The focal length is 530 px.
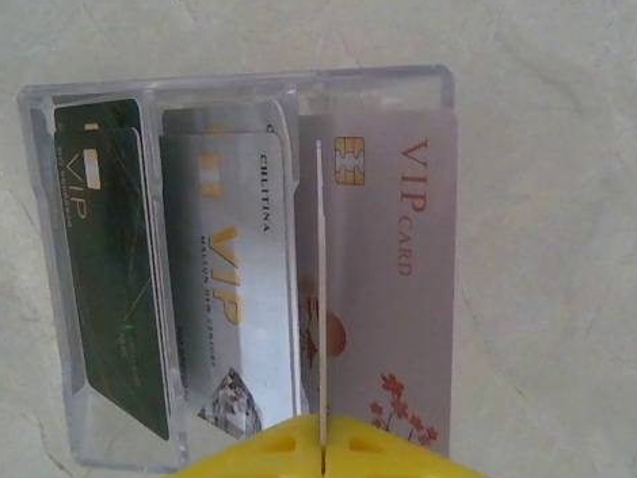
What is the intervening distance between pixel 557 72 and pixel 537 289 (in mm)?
73

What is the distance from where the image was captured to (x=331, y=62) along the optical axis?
0.556 ft

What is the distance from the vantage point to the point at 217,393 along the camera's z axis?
130 millimetres

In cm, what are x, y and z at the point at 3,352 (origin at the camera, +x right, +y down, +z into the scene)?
(-11.3, 4.1, 18.8)

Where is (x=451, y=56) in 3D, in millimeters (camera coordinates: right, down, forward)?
(42, -58, 170)

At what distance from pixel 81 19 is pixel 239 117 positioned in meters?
0.09

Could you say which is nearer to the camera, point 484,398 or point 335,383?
point 335,383

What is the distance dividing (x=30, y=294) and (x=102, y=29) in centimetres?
9.3

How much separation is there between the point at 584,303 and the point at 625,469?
71 millimetres

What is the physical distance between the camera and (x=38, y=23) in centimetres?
16.5

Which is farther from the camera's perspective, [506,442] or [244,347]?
[506,442]

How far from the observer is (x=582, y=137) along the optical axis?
0.578 ft

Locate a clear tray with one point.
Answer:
(241,85)

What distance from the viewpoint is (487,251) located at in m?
0.18

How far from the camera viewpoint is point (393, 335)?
0.11 meters

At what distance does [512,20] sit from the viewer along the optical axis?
0.17m

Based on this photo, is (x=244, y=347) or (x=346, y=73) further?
(x=346, y=73)

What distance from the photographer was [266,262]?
0.11 metres
